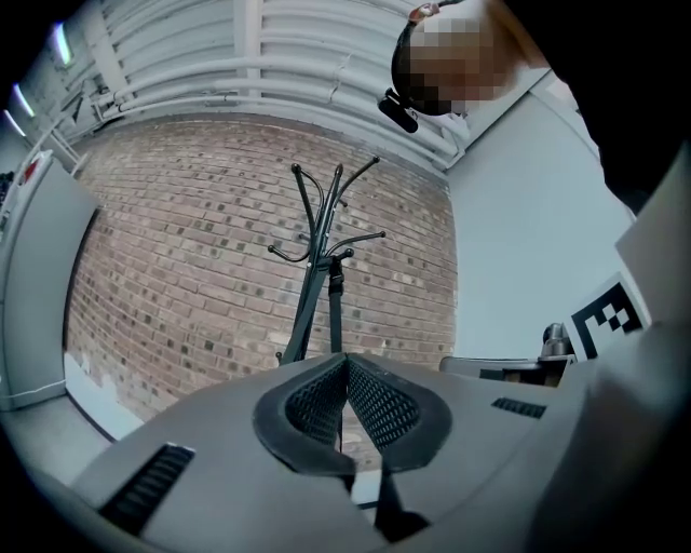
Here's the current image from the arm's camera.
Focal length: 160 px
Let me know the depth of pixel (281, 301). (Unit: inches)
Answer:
About 26.9 inches
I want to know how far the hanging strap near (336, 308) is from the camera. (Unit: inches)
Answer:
About 14.8 inches
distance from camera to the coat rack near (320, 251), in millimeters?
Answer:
About 437 millimeters
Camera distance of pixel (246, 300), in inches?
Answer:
About 25.3 inches
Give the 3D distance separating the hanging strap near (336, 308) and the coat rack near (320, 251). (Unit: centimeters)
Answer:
About 16.3 centimeters
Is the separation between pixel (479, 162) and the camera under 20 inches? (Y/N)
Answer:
N
